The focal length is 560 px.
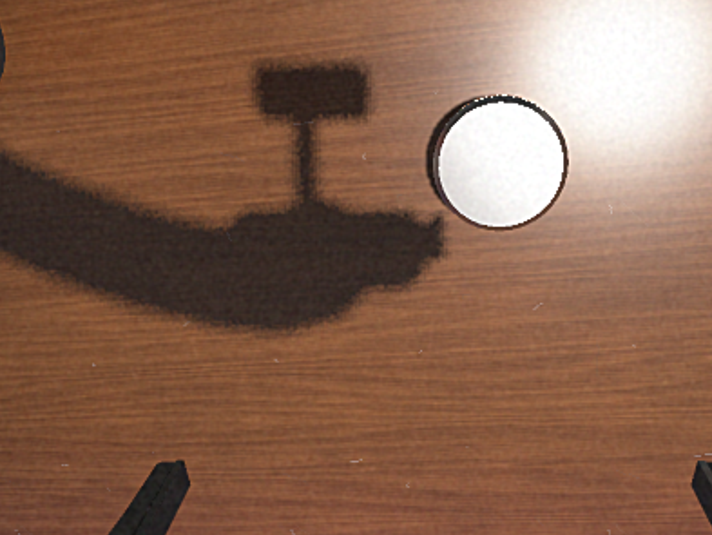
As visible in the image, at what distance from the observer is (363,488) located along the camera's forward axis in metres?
0.49

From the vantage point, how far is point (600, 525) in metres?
0.45

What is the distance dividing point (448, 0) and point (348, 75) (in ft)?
0.26

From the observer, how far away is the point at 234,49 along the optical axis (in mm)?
392

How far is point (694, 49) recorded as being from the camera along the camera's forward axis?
32.5 centimetres

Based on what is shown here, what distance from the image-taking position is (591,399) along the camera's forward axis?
414mm

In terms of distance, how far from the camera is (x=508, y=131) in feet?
1.09

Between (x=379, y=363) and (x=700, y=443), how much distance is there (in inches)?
10.16

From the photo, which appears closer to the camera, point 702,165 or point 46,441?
point 702,165

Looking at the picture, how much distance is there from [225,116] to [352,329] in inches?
7.08

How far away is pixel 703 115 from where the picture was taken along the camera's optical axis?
1.098 ft

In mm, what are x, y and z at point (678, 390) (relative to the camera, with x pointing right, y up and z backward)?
(244, -93, -396)

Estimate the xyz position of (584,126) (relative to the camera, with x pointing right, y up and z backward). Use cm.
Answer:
(15.1, 9.3, -35.4)

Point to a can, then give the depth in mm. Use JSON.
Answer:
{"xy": [500, 162], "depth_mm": 340}

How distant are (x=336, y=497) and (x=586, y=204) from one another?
0.33 m

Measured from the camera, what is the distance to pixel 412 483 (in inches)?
18.68
